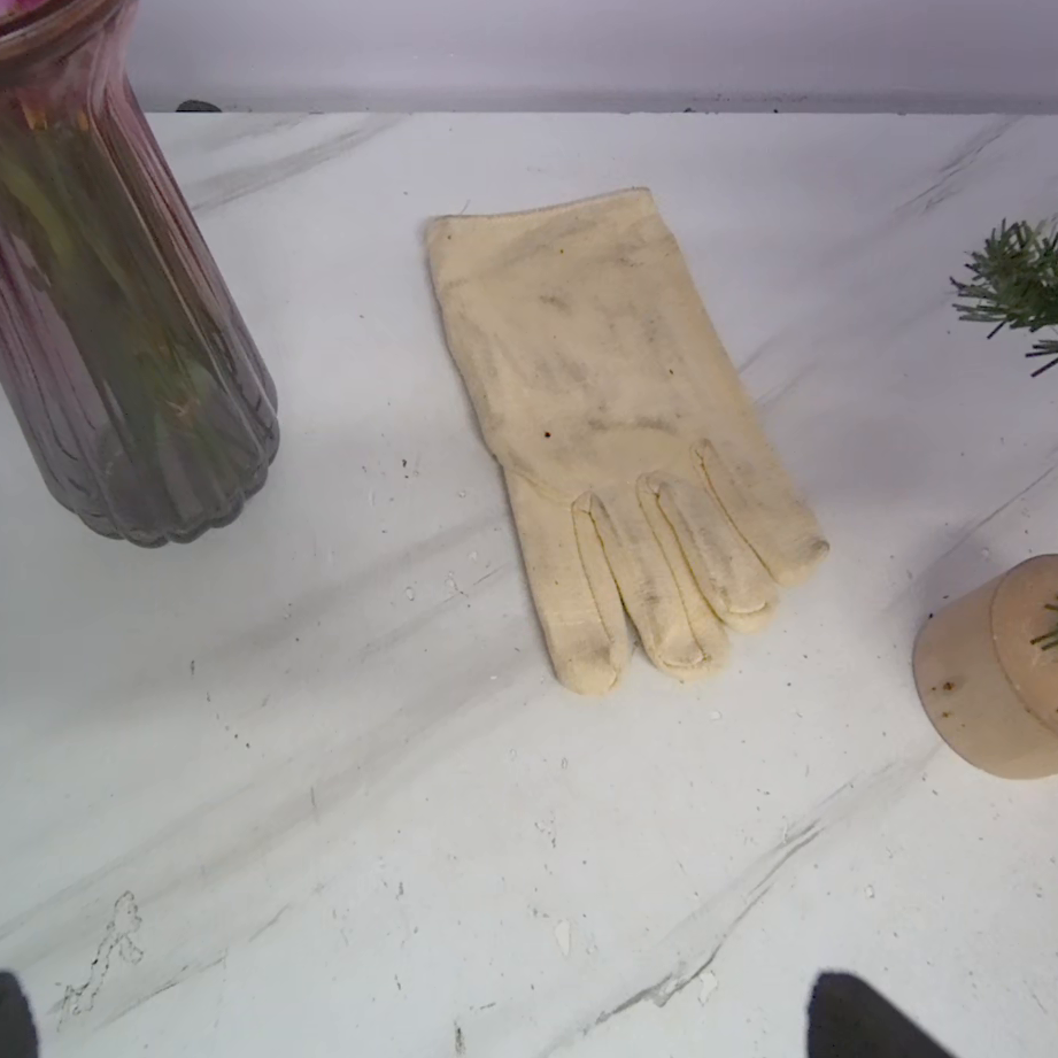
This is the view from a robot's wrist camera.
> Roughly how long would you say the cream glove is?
Best guess, 24.6 centimeters.
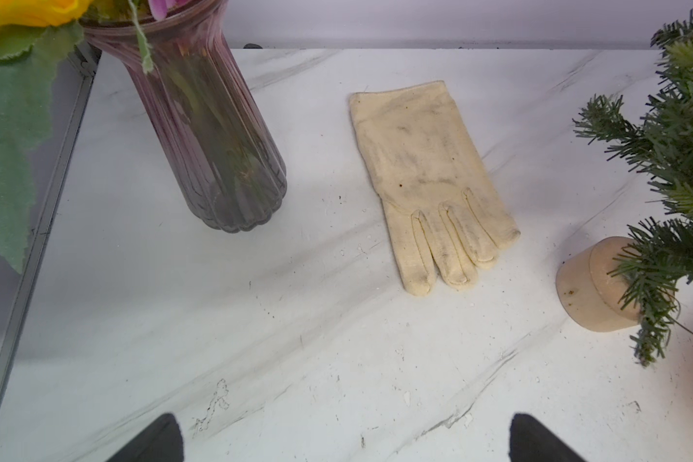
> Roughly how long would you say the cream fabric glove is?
Best guess, 24.6 centimeters.
